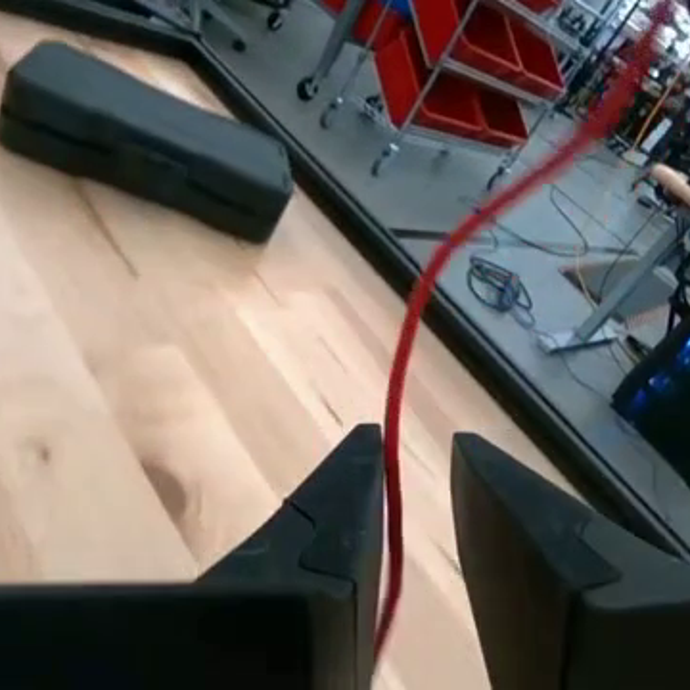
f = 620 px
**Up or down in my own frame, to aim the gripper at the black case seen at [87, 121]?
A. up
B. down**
A. up

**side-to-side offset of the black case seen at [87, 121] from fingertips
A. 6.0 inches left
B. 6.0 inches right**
A. 6.0 inches left

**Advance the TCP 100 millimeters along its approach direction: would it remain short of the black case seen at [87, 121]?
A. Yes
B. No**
A. Yes

